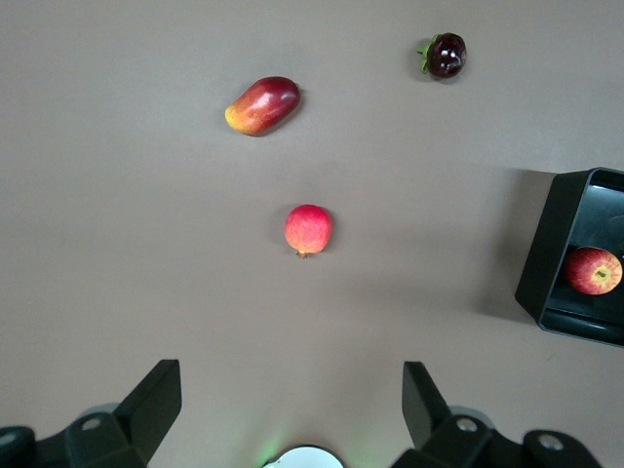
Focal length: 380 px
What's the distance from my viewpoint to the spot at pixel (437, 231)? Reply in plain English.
The depth is 63.8 cm.
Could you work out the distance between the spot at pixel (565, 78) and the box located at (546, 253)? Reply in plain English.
Best guess: 27.4 cm.
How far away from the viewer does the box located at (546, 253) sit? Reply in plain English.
Roughly 57.3 cm.
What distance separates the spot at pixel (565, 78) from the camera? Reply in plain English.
The spot at pixel (565, 78) sits about 58.0 cm away.
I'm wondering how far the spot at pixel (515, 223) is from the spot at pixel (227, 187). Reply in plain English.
Close to 49.0 cm.
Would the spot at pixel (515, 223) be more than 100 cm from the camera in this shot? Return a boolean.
false
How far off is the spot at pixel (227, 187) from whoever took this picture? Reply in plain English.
Looks like 65.3 cm.
